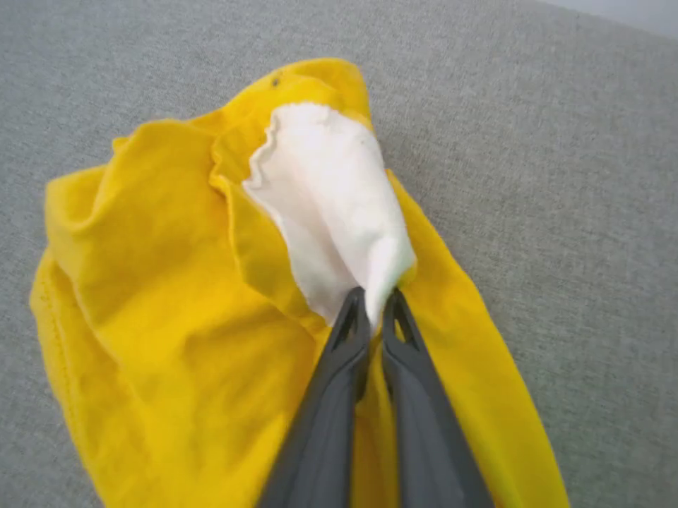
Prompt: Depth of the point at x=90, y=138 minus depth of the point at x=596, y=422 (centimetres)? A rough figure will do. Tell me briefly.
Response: My estimate is 7 centimeters.

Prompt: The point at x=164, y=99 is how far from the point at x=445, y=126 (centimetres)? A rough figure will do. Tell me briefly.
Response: Just about 14 centimeters.

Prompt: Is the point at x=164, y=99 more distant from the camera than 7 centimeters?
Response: Yes.

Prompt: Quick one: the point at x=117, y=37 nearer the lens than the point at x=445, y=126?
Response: No.

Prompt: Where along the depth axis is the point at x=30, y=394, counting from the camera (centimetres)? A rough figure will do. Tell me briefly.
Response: The camera is 14 centimeters from the point at x=30, y=394.

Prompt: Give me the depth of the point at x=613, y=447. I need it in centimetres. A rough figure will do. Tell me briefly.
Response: 11 centimeters from the camera.

